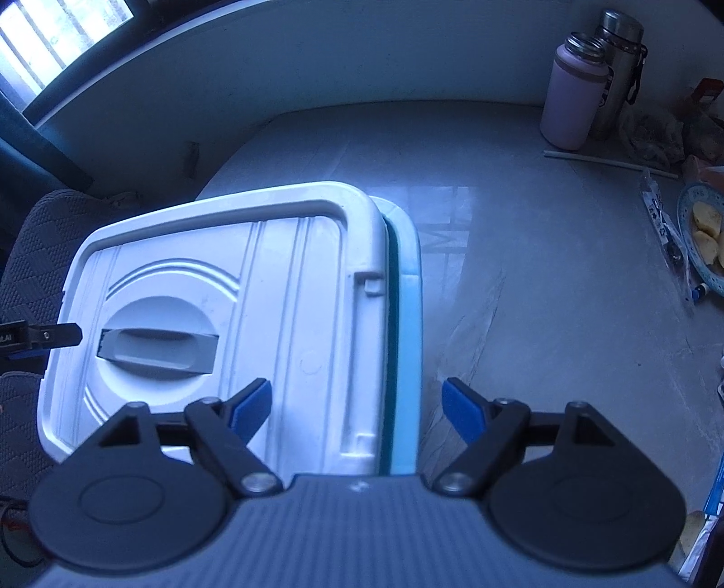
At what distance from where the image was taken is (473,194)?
1.358 ft

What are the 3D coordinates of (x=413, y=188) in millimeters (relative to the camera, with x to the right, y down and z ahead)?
(69, -157, 433)

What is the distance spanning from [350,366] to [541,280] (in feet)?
0.963

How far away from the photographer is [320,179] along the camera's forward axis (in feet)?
1.518

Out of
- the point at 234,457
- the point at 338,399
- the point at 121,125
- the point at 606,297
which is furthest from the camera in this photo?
the point at 121,125

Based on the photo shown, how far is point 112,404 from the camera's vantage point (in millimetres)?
171

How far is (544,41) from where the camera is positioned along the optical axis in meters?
0.341

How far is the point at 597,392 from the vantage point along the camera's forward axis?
0.959 ft

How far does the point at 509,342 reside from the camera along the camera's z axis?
1.094 ft

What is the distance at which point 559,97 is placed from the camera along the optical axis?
1.154 ft

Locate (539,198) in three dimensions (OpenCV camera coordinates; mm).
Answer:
(239, -144, 396)

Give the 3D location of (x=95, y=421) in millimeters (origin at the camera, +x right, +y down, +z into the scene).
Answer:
(-185, 81, 170)

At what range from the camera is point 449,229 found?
1.307ft

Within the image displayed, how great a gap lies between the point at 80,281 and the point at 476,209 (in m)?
0.460

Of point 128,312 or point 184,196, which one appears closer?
point 128,312

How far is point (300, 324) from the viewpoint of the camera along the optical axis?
182 mm

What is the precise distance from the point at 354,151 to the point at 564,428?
1.602 feet

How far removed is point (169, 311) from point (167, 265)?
3.9 centimetres

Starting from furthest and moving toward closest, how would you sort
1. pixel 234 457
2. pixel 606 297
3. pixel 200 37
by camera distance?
pixel 200 37, pixel 606 297, pixel 234 457

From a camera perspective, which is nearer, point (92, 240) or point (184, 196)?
point (92, 240)

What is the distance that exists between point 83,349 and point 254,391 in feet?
0.697

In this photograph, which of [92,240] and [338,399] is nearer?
[338,399]

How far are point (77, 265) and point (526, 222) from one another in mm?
515
